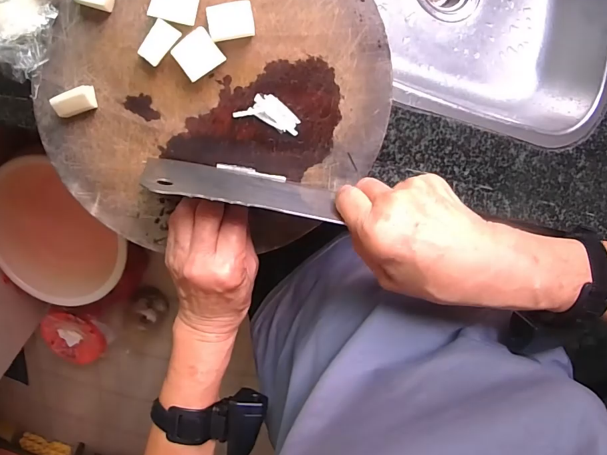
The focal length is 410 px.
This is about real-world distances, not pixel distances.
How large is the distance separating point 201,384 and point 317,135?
23.5 cm

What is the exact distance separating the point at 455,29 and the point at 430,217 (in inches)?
15.35

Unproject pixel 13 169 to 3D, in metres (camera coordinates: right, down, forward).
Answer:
(-0.629, -0.116, 0.732)

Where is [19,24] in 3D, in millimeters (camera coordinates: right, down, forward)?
(-230, -166, 248)

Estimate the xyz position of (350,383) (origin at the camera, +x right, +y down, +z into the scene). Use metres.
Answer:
(0.037, 0.113, 0.282)

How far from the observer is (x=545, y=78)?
0.500 metres

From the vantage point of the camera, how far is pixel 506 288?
0.244m

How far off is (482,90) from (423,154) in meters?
0.225

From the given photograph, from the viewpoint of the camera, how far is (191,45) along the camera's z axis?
0.285 meters

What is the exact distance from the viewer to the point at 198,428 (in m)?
0.319

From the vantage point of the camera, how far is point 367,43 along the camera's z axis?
31.0 cm

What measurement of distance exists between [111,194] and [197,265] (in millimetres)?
116

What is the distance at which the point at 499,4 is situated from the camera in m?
0.488

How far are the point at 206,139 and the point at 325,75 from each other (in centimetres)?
11.2

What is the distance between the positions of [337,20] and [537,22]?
0.405 m

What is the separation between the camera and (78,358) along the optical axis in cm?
127.5

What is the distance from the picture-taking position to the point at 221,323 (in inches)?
13.29

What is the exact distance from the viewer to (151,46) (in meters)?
0.278
